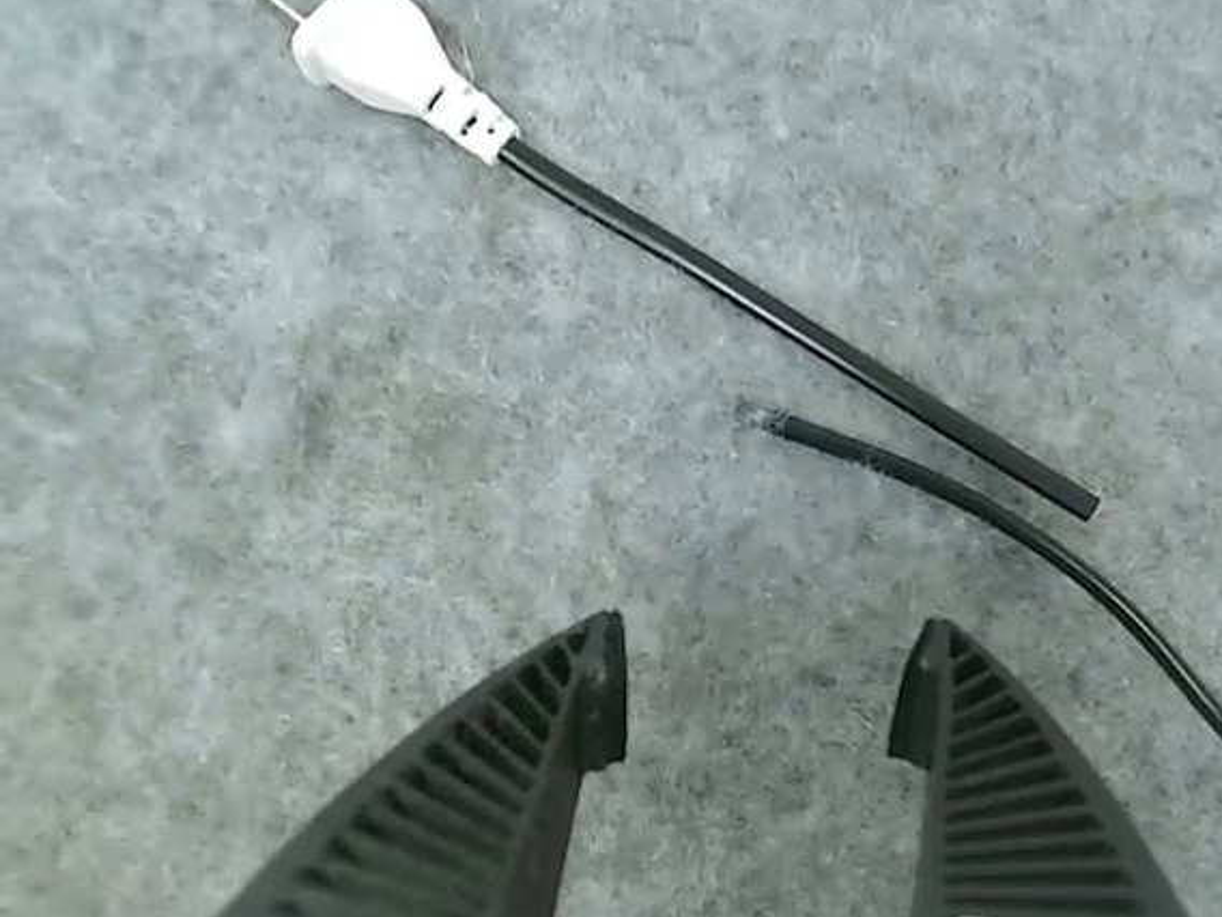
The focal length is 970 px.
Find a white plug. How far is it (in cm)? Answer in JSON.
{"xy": [366, 39], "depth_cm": 17.6}
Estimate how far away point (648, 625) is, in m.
0.171
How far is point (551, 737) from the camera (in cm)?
10.8
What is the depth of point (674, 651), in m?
0.171
